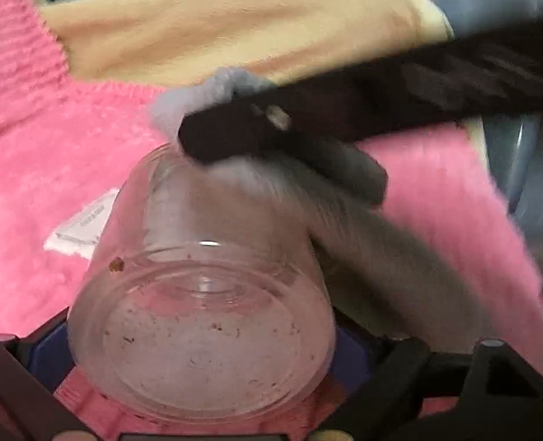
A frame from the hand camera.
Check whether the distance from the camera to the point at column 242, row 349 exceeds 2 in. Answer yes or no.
yes
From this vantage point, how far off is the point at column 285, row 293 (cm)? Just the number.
11.0
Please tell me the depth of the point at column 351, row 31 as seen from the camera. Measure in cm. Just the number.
47.9
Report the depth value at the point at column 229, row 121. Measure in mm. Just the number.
120
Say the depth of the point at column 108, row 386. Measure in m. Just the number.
0.112
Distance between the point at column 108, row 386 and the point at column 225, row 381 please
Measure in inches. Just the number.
1.3
